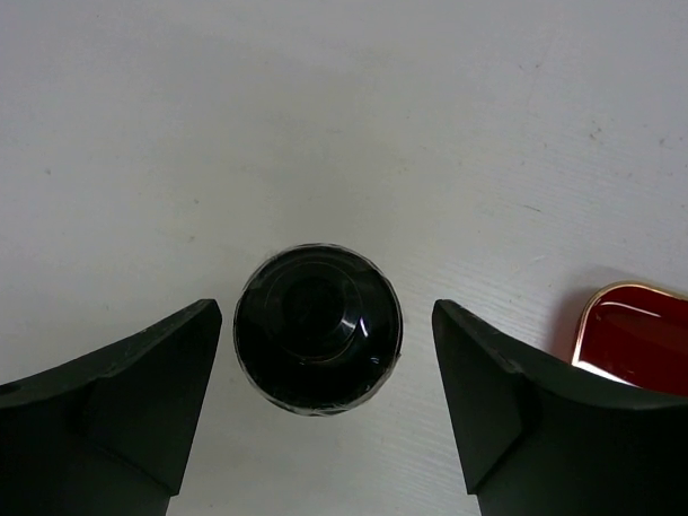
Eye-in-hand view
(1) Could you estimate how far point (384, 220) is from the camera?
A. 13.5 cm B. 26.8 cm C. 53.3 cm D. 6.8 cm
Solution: B.
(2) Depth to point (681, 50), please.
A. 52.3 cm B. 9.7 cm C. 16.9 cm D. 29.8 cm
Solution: D.
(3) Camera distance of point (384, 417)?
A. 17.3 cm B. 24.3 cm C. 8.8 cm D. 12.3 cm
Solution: B.
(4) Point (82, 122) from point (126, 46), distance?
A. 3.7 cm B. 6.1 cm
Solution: B.
